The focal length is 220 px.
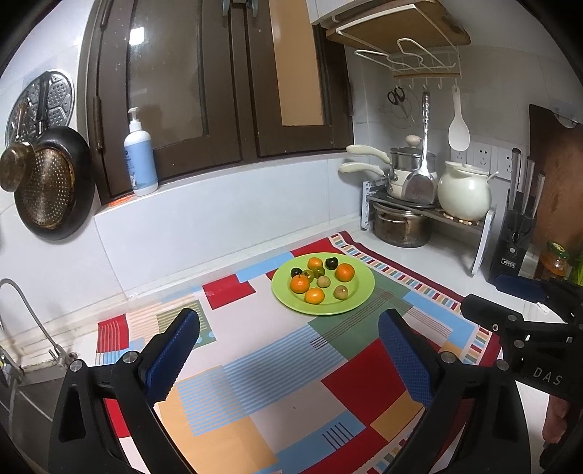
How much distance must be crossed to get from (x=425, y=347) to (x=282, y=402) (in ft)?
0.85

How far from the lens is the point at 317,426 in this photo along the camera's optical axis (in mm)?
215

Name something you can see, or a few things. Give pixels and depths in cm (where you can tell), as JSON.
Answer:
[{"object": "soap bottle", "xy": [140, 156], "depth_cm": 34.0}, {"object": "dark pan", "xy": [51, 182]}, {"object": "green plate", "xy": [360, 295], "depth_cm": 41.7}, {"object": "patchwork cloth", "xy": [277, 368], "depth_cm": 30.7}]

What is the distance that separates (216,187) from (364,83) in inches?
22.31

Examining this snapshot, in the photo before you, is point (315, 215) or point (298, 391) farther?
point (315, 215)

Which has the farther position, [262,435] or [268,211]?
[268,211]

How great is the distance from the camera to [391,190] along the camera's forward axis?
0.58 meters

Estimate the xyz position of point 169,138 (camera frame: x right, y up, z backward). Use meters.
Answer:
(-0.275, 0.250, -0.419)

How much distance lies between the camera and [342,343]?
0.34 metres

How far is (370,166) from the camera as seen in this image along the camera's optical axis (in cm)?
56.7

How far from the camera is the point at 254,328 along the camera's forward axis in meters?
0.39

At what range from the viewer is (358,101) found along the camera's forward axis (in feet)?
1.95

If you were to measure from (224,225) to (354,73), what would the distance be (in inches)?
25.10

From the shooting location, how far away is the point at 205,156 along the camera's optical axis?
472 mm

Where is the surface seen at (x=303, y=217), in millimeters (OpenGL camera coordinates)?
(39, 80, -603)

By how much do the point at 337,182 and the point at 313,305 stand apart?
37.5 cm

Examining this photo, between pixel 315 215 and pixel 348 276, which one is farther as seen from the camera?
pixel 315 215

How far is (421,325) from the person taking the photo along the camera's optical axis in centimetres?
33.9
